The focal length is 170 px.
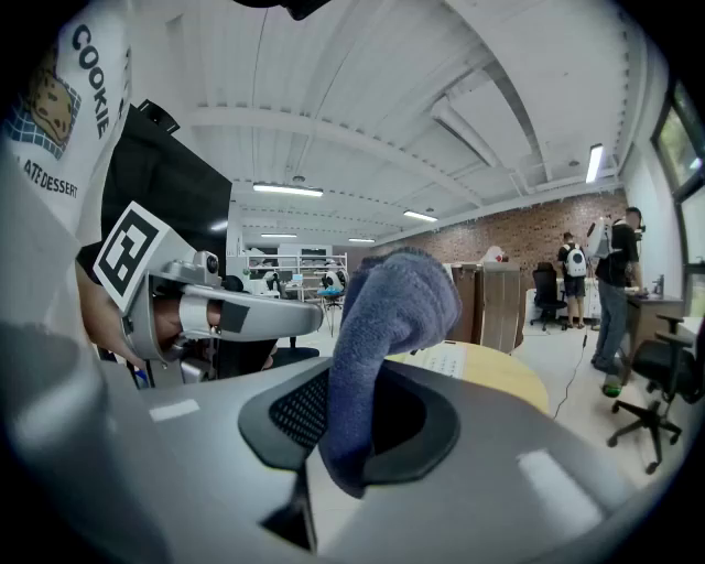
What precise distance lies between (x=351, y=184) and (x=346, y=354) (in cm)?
366.6

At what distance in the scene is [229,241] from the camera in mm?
3268

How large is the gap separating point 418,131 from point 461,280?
2129 millimetres

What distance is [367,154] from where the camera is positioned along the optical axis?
2285 millimetres

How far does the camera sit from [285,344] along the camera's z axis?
2365mm

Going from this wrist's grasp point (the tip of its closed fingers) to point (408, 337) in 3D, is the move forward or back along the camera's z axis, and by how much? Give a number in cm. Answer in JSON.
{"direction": "back", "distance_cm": 2.2}

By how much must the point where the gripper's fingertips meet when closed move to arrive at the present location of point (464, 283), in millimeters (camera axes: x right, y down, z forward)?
(766, -3, 911)

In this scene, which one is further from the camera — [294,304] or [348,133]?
[348,133]

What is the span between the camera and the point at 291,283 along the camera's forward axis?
5.169 meters

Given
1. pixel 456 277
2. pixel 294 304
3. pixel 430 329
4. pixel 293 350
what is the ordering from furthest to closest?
1. pixel 293 350
2. pixel 456 277
3. pixel 294 304
4. pixel 430 329

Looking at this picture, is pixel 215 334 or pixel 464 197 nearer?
pixel 215 334

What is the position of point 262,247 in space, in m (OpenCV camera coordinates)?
(-3.129, -1.004, 5.262)

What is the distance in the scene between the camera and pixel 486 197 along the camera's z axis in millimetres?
3274

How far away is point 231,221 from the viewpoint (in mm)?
3378

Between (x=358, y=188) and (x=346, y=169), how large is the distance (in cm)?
75.6

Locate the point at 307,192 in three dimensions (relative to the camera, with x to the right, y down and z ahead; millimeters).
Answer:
(-779, -1436, 2602)

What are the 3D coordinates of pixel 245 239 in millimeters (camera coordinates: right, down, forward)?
(-3635, -1236, 4925)

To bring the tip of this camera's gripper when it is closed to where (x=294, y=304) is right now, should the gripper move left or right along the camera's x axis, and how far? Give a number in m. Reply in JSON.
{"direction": "left", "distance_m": 0.037}

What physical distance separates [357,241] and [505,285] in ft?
16.124

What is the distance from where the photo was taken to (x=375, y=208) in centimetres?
433.4

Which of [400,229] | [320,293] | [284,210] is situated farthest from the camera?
[400,229]

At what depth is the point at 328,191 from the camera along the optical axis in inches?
134.65

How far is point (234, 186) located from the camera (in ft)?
8.607

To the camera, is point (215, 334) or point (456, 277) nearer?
point (215, 334)

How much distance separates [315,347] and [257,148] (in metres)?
3.094

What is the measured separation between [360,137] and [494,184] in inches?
119.63

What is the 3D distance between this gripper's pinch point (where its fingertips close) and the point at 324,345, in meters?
2.515
